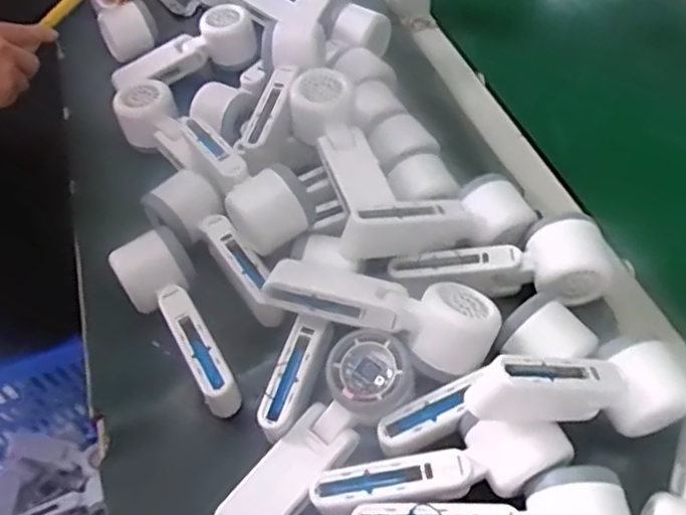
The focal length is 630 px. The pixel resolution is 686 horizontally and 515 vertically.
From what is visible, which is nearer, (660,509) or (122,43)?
(660,509)

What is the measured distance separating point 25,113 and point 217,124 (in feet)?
0.91

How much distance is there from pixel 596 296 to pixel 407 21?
42.2 centimetres

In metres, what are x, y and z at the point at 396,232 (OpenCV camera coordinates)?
(0.041, -0.019, 0.488)

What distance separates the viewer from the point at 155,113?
2.033 feet

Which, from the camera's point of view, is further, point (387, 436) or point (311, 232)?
point (311, 232)

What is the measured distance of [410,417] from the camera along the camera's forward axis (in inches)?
16.93

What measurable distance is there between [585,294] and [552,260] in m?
0.04

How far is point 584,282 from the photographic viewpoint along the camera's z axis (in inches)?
18.80

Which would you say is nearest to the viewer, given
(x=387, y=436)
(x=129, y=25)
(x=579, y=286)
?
(x=387, y=436)

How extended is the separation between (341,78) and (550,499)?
37.3 centimetres

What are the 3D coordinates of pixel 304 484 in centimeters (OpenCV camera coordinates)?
(-2.5, 14.9, 41.5)

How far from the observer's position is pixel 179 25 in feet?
2.52

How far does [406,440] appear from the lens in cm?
42.1

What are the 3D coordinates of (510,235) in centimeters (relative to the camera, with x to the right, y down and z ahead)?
(13.6, -1.7, 51.0)

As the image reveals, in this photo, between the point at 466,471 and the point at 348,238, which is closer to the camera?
the point at 466,471

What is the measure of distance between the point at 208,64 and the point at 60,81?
0.657 feet

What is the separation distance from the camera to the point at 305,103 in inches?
22.04

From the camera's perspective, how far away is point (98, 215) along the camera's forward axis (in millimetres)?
582

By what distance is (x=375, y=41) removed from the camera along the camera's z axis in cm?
68.6

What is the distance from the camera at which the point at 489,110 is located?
25.40 inches

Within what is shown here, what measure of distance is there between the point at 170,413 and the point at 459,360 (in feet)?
0.72

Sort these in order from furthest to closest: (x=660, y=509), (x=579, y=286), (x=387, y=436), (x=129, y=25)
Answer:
(x=129, y=25) > (x=579, y=286) > (x=387, y=436) > (x=660, y=509)
